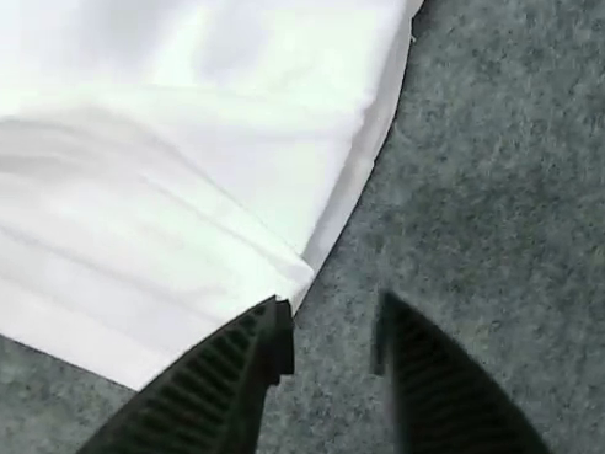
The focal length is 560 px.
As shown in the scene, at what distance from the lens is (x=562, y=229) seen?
0.638 feet

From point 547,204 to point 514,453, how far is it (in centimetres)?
13.0

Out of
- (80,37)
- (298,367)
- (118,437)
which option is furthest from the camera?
(298,367)

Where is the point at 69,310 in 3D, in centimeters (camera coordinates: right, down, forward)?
(-7.4, 2.7, 18.2)

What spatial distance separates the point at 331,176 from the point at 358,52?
0.040m

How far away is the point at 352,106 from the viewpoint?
17.8 cm

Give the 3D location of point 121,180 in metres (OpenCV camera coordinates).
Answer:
(-0.056, -0.014, 0.177)

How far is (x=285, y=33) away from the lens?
0.175 m

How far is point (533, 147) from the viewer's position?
18.9cm

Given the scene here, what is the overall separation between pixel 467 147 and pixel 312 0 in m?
0.069

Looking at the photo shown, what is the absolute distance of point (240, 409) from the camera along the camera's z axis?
0.097 metres

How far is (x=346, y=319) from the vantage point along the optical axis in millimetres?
191

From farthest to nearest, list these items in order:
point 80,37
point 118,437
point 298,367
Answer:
1. point 298,367
2. point 80,37
3. point 118,437

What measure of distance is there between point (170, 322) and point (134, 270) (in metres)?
0.021

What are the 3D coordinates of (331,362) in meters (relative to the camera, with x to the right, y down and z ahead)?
(0.010, 0.047, 0.193)

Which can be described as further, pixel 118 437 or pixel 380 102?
pixel 380 102

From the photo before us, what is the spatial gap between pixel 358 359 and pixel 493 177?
7.8cm

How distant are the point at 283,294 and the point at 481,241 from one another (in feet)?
0.234

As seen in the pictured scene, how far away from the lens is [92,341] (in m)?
0.184

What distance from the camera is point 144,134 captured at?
0.572ft

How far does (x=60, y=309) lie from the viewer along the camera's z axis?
18.1 cm

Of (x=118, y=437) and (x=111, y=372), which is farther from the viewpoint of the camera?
(x=111, y=372)

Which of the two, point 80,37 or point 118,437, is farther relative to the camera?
point 80,37
